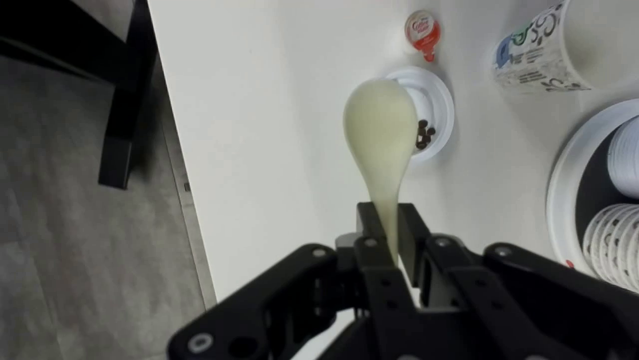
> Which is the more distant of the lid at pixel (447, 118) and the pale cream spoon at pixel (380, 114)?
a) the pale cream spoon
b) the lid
b)
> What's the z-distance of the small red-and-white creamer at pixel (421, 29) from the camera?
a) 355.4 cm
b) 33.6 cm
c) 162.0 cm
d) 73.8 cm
b)
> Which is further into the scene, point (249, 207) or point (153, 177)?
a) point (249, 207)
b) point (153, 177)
b)
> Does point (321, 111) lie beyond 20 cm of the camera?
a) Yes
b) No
a)
